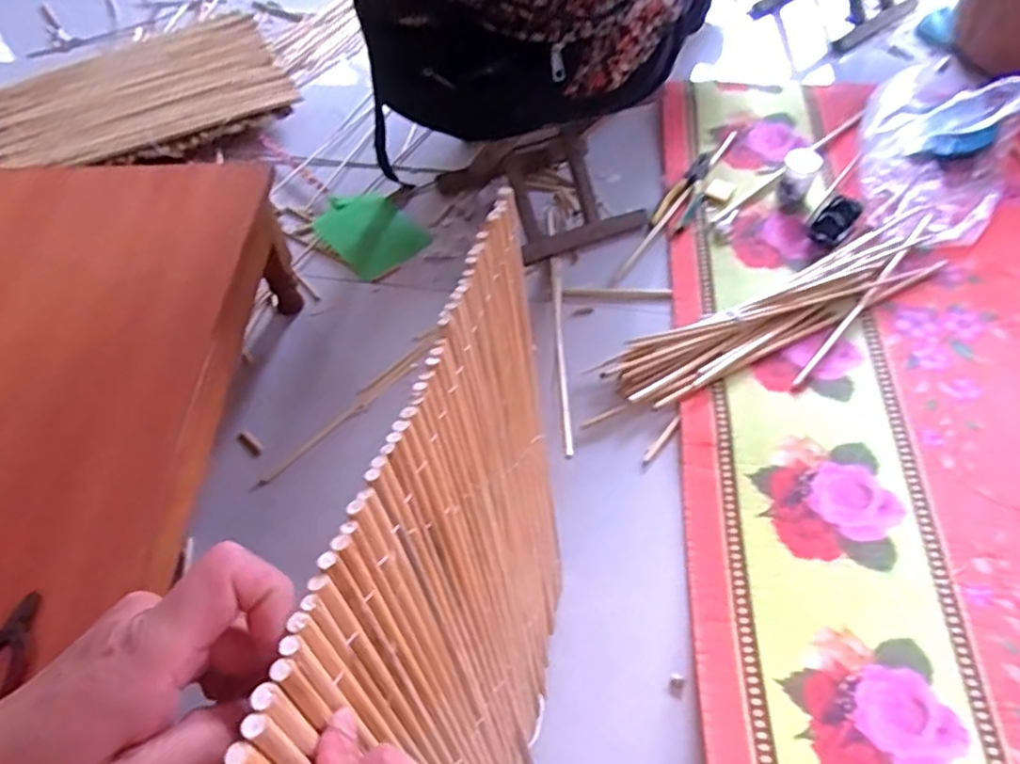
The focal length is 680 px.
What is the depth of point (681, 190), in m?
1.15
